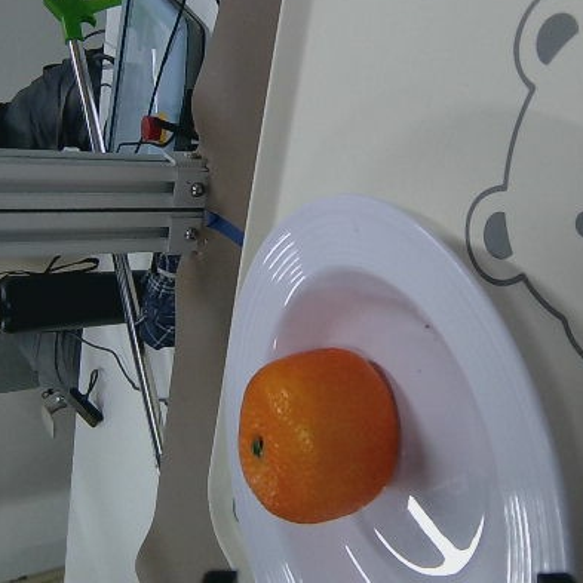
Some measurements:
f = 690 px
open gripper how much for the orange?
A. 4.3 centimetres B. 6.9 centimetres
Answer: B. 6.9 centimetres
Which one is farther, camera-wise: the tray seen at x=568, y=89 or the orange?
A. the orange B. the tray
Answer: A. the orange
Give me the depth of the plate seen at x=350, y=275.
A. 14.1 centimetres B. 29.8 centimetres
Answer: B. 29.8 centimetres
